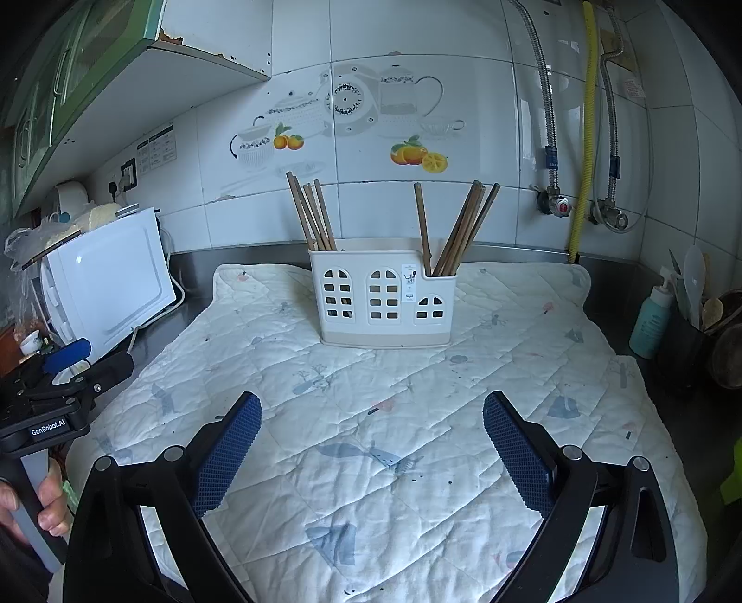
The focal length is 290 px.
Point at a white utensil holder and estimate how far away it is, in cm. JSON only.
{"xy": [377, 298], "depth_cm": 37.6}
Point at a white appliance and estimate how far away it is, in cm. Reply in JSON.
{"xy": [130, 291], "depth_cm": 45.6}
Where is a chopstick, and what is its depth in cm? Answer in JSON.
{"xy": [421, 208], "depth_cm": 28.2}
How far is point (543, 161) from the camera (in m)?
0.390
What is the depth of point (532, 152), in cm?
38.9
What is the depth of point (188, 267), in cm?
62.4
